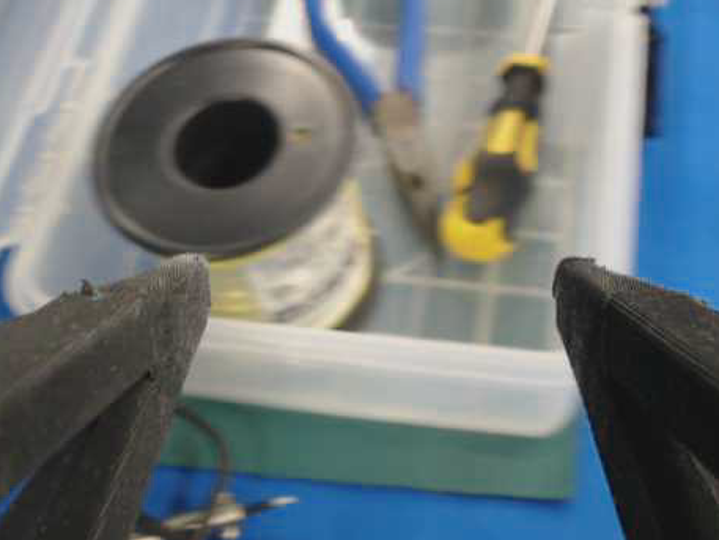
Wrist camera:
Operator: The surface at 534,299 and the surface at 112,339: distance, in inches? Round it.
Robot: ~11 in
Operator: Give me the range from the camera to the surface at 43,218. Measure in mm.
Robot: It's roughly 303 mm from the lens.
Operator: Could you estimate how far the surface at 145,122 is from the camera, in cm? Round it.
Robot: 31 cm from the camera.
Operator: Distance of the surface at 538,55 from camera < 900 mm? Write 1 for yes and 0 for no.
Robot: 1
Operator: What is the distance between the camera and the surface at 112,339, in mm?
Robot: Roughly 126 mm from the viewpoint.
